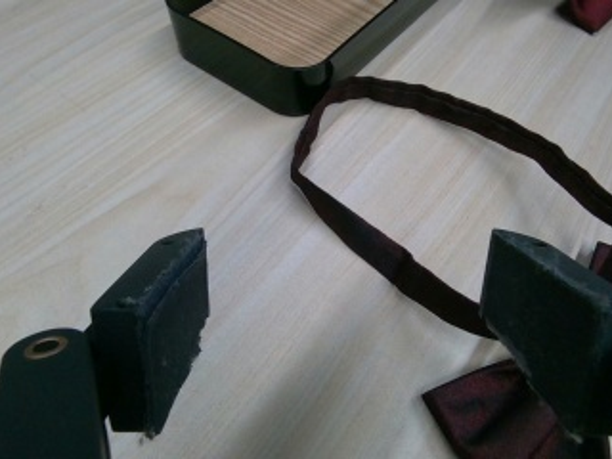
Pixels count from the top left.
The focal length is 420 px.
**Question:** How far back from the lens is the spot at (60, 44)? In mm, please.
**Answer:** 234 millimeters

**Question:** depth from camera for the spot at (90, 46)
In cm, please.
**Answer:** 23.4 centimeters

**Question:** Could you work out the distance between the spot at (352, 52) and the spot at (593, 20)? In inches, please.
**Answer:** 7.0 inches

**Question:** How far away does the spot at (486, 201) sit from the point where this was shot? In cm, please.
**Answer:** 19.6 centimeters

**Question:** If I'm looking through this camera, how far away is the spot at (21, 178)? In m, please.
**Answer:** 0.186 meters

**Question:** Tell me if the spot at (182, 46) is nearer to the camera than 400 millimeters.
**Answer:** yes

